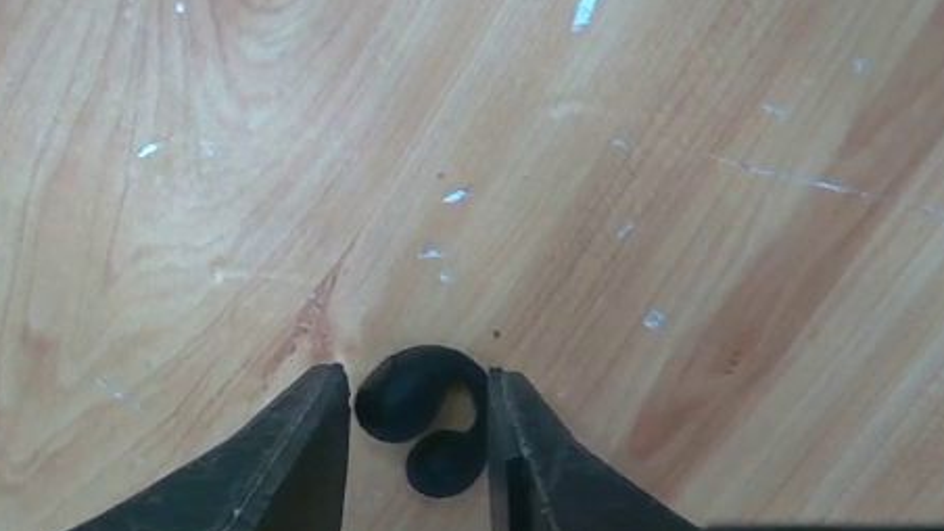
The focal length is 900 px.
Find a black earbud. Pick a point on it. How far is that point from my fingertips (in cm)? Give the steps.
Where the fingertips would meet: at (412, 396), depth ≈ 14.9 cm
Black earbud: at (404, 391), depth ≈ 15.8 cm
Ahead = object depth - fingertip depth = 15.8 - 14.9 = 0.9 cm
Right of the fingertips ≈ -0.2 cm
Down from the fingertips ≈ 0.0 cm
Total distance = sqrt(ahead^2 + right^2 + down^2) = sqrt(0.9^2 + (-0.2)^2 + 0.0^2) = 0.9 cm
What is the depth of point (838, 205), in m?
0.15
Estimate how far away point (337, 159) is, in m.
0.15
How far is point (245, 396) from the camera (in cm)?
16.5
